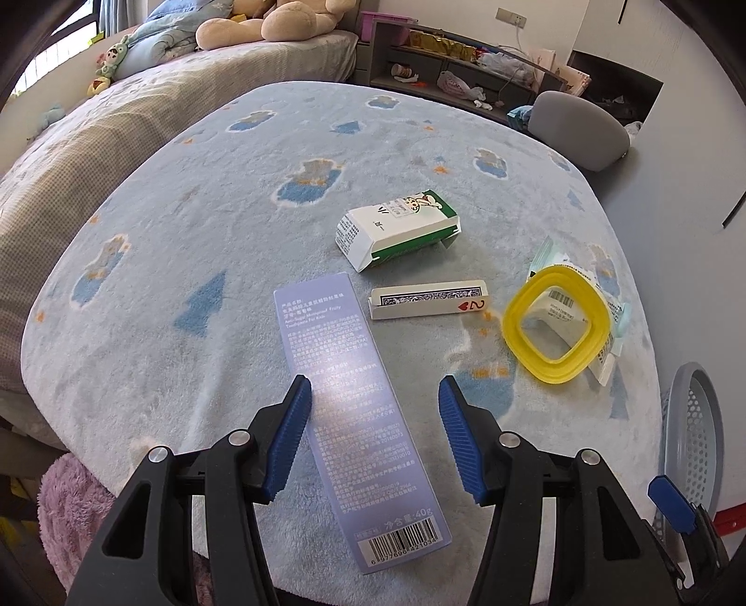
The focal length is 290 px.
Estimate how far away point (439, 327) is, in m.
0.19
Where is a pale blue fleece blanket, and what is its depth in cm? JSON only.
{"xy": [196, 243], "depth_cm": 19.6}
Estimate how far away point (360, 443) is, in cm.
11.4
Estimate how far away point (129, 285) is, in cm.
16.8
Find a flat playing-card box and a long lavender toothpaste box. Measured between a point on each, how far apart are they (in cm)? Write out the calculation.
Flat playing-card box: pixel (429, 299), depth ≈ 18.1 cm
Long lavender toothpaste box: pixel (354, 410), depth ≈ 12.1 cm
Offset in the image plane ≈ 6.8 cm
Depth offset = 18.1 - 12.1 = 6.0 cm
Straight-line distance = √(offset in the image plane² + depth offset²) = √(6.8² + 6.0²) = 9.1 cm
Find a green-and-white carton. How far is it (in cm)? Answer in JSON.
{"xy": [397, 229], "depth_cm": 18.9}
